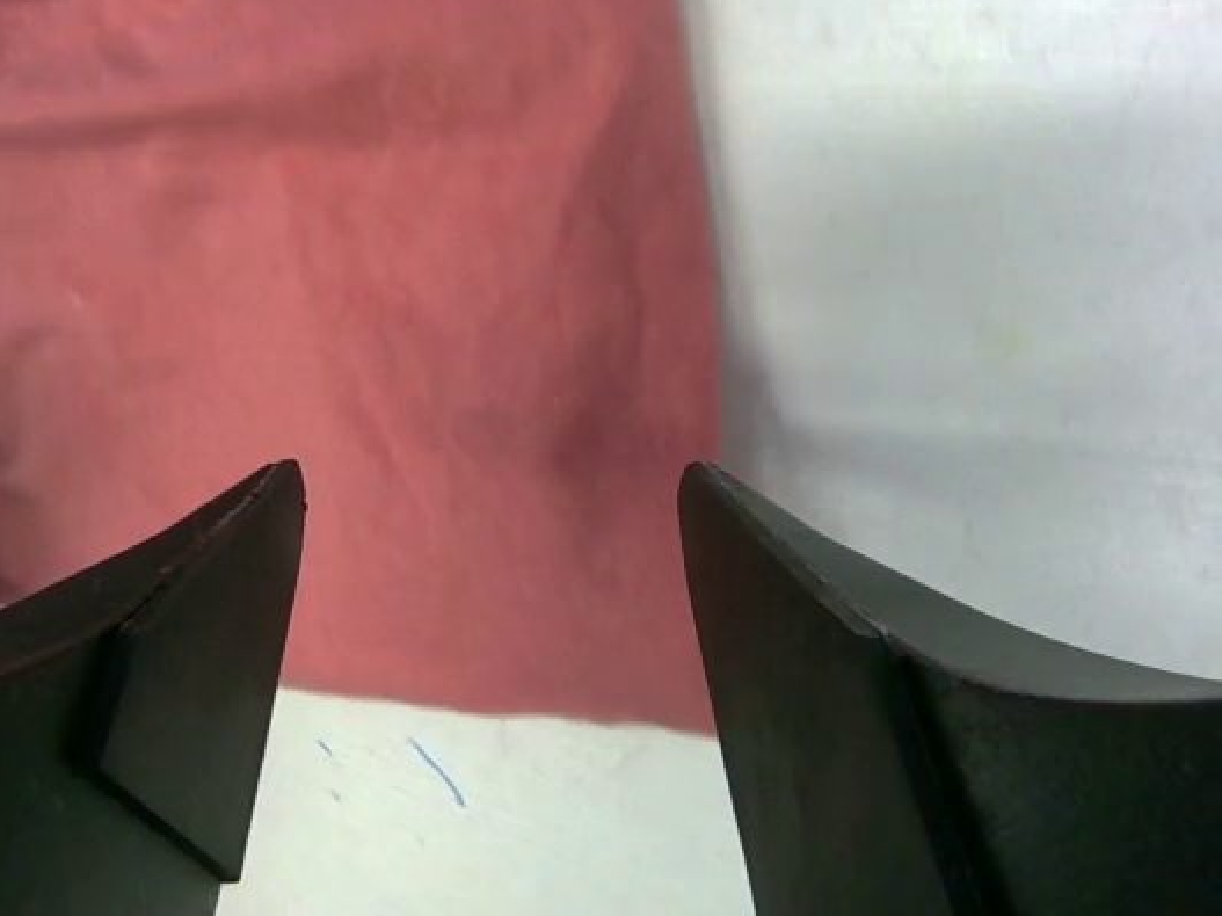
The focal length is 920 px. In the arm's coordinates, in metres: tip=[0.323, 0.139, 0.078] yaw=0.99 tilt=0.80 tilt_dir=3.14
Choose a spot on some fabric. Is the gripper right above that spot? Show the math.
Fabric: pixel (277, 133)
Going straight down, the gripper lands at: (638, 394)
Offset right in the image ~ -0.096 m
Offset up in the image ~ 0.058 m
Image right, in the arm's axes = (cos(yaw), sin(yaw)) = (cos(0.99), sin(0.99)) = (0.549, 0.836)
Image up, in the arm's axes = (-sin(yaw), cos(yaw)) = (-0.836, 0.549)
Move = offset right * image right + offset up * image up = -0.096 * (0.549, 0.836) + 0.058 * (-0.836, 0.549) = (-0.101, -0.048) m
Goal = tip + move = (0.323, 0.139) + (-0.101, -0.048) = (0.222, 0.091) m
Distance to move = sqrt((-0.101)**2 + (-0.048)**2) = 0.112 m
Lined up (within 0.02 m)? 0.112 >= 0.02, so no
